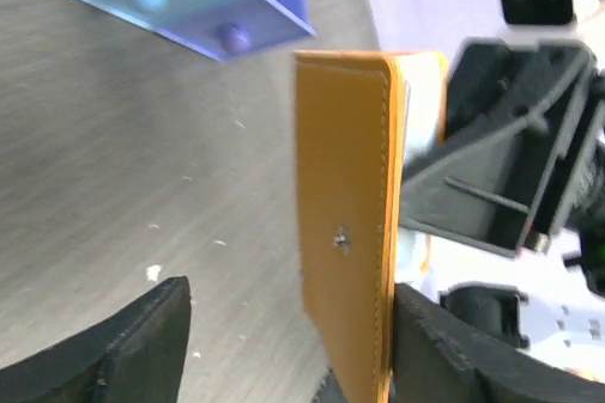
Q1. Is the orange cover near [349, 83] within a radius of 13 cm around the gripper fingertips?
A1. Yes.

